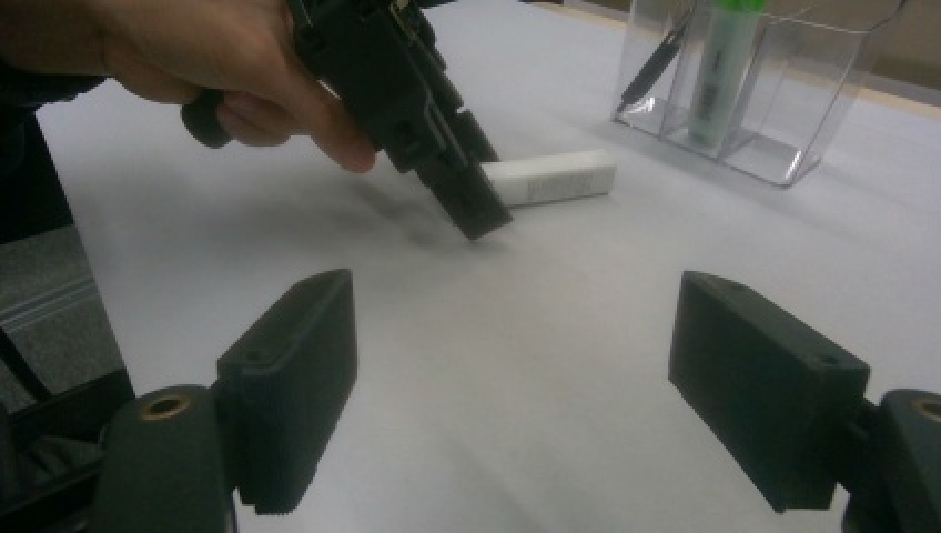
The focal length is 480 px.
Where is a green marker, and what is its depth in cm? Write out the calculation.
Location: (726, 83)
Endpoints: (699, 67), (743, 75)
Size in pixels = √((743 − 699)² + (75 − 67)²) = 45 px
Physical size ≈ 2.4 cm
Depth = focal length × physical size / size in pixels = 480 × 2.4 / 45 = 25.6 cm
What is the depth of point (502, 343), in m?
0.195
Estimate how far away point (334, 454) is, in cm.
16.1
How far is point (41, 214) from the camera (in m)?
1.179
